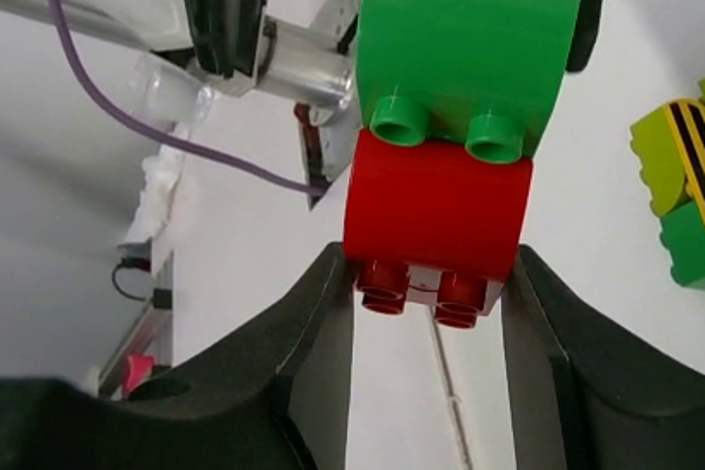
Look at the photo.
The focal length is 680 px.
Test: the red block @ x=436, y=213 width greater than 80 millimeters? Nope
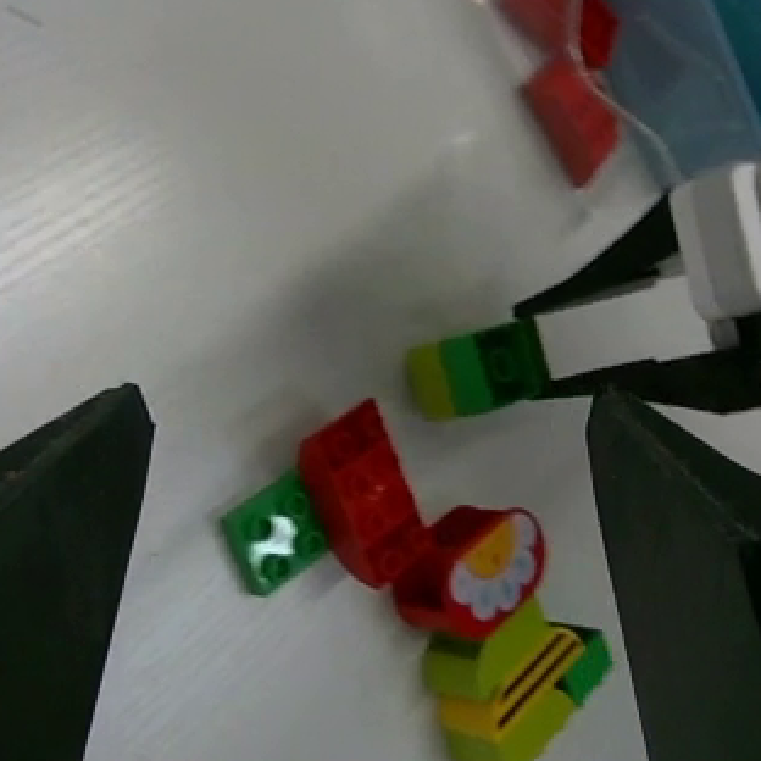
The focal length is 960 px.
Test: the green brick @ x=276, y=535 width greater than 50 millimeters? Nope
